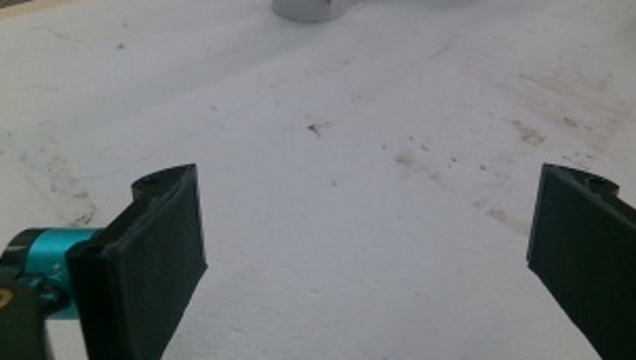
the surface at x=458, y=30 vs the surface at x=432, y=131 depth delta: 9.8 cm.
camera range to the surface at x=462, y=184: 21.6 cm.
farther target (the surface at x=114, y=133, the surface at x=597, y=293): The surface at x=114, y=133.
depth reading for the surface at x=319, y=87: 27.6 cm.
